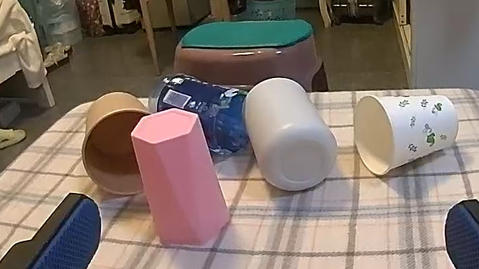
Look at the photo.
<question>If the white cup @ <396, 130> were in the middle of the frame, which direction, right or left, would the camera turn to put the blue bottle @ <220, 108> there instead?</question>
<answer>left</answer>
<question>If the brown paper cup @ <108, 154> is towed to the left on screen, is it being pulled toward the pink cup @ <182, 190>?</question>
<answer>no</answer>
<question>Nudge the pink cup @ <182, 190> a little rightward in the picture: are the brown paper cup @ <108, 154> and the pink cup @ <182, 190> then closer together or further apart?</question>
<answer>further apart</answer>
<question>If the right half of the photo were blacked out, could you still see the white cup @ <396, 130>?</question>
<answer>no</answer>
